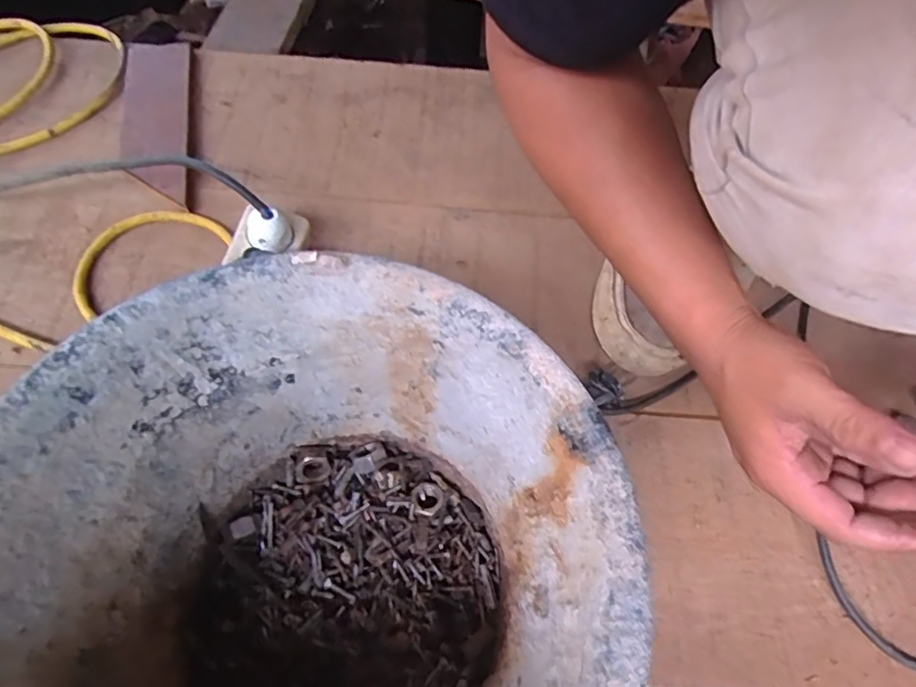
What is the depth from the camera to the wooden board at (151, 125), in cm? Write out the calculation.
Edges: (182, 44), (178, 205)
Real size parallel to the image plane ≈ 16.2 cm
Size in the image = √((182 - 178)² + (205 - 44)²) = 161 px
Focal length ≈ 570 px
Distance = focal length · real size / size in the image = 570 · 16.2 / 161 = 57.4 cm
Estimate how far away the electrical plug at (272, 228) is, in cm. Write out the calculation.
Edges: (245, 230), (293, 230)
Real size parallel to the image plane ≈ 3.9 cm
Size in the image = 293 - 245 = 48 px
Distance = focal length · real size / size in the image = 570 · 3.9 / 48 = 46.3 cm
